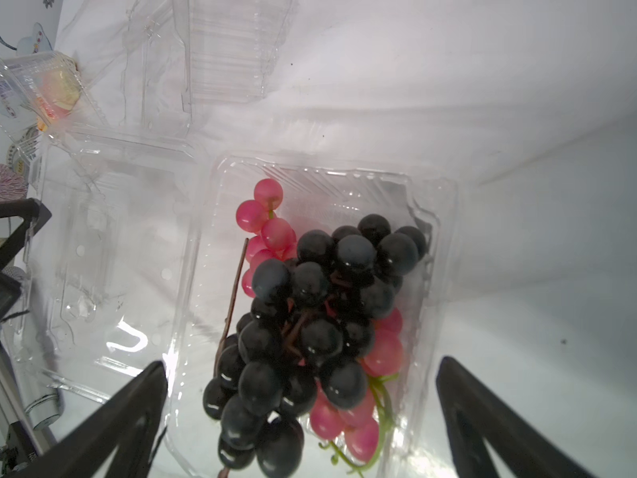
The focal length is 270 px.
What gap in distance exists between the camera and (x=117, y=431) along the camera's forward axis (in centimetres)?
6.9

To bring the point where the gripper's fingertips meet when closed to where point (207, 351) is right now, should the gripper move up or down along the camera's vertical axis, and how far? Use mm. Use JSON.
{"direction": "down", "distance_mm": 40}

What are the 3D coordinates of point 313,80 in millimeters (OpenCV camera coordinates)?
(-4, -108, 191)

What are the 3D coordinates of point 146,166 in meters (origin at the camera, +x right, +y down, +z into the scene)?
(-0.189, -0.074, 0.275)

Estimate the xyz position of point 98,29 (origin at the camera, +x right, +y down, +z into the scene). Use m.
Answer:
(-0.314, -0.278, 0.348)

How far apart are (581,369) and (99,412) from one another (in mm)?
181

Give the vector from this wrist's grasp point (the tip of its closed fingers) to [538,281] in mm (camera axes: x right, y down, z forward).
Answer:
(109, -29, 37)

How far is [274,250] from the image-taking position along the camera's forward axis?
14.7cm

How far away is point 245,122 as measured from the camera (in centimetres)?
21.7

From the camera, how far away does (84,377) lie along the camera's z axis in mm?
307

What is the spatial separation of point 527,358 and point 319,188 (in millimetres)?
138

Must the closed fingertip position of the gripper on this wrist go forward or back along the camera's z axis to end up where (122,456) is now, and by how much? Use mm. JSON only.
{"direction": "back", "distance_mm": 19}

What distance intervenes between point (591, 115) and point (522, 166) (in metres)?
0.031

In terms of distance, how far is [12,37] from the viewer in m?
0.414

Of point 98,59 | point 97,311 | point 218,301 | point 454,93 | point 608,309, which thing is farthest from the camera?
point 98,59

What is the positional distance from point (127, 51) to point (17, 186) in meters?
0.396

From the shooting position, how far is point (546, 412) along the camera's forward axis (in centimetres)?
13.1

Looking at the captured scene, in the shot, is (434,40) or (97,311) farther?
(97,311)

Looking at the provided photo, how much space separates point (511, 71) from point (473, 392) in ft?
0.477

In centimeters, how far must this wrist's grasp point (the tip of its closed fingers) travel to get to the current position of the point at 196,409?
18.1

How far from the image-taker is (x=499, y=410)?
76 millimetres

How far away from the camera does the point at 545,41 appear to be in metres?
0.137

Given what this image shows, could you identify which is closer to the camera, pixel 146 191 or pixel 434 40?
pixel 434 40

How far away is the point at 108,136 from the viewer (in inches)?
12.40

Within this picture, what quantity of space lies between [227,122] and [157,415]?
20.6 centimetres

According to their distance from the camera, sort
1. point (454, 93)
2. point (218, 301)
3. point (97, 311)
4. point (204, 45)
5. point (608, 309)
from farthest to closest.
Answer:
point (97, 311)
point (204, 45)
point (218, 301)
point (454, 93)
point (608, 309)

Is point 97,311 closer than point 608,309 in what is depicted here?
No
